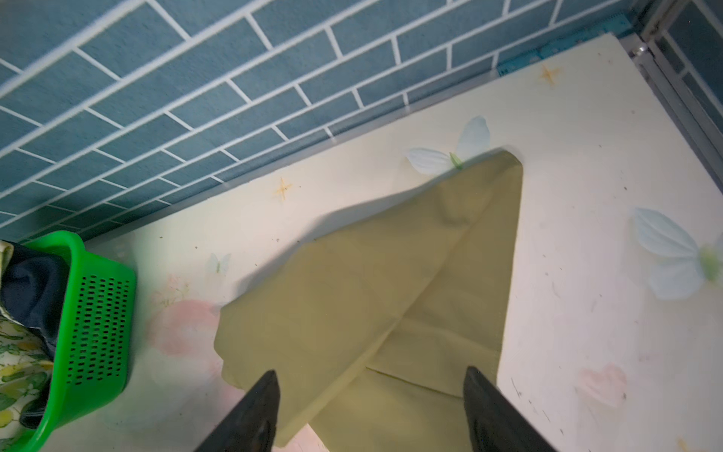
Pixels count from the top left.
Operator: Robot, how far forward along the gripper's pointing direction is the cloth @ 370,322 from your fingertips? Tell me briefly.
Robot: The cloth @ 370,322 is 15.0 cm ahead.
